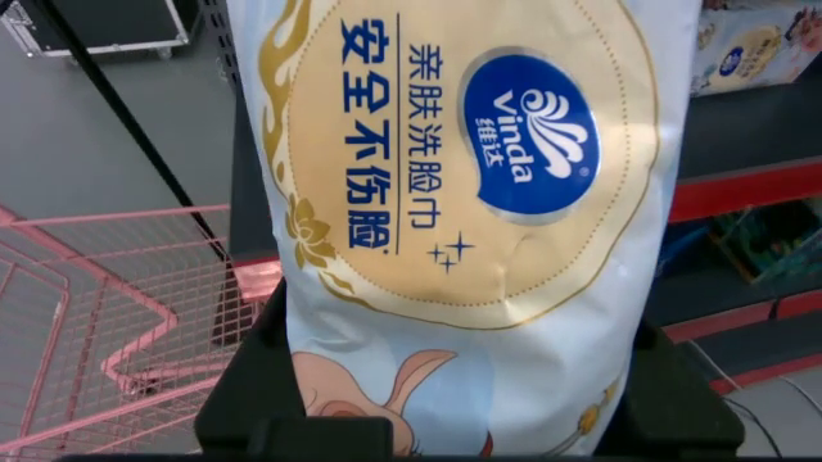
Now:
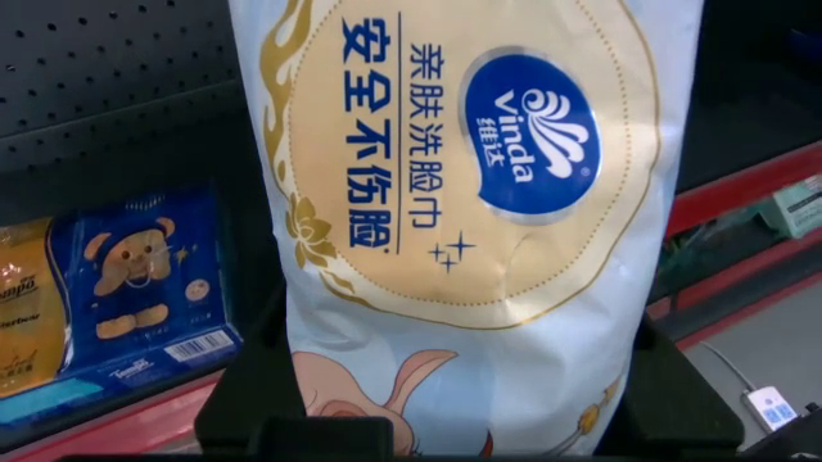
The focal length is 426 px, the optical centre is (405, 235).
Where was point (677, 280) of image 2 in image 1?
[783, 287]
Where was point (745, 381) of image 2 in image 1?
out of view
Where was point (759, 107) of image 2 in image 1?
out of view
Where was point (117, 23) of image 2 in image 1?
out of view
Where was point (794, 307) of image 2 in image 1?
out of view
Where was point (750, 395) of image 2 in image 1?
out of view
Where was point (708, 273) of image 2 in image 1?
[812, 287]
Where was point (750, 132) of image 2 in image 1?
out of view
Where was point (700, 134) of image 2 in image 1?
out of view
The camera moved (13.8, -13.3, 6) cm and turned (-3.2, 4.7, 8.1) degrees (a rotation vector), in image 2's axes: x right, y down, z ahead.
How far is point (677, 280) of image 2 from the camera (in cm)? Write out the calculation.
In image 1: (783, 287)
Lens distortion: small
Without the rotation = (783, 287) rotated by (3.2, -4.7, -8.1) degrees = (726, 213)
Parallax in y = 213 - 280 = -67 px
Pixels from centre = 213 - 235 = -22 px
Depth = (focal length * move down - pixels from centre * move ahead) / parallax = (426 * (-13.3) - (-22) * 6) / (-67) = (-5665.8 - (-132)) / (-67) = -5533.8 / (-67) = 82.6 cm
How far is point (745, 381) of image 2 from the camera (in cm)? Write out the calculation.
In image 1: out of view, so can't triangulate
Estimated depth ≈ 118.5 cm
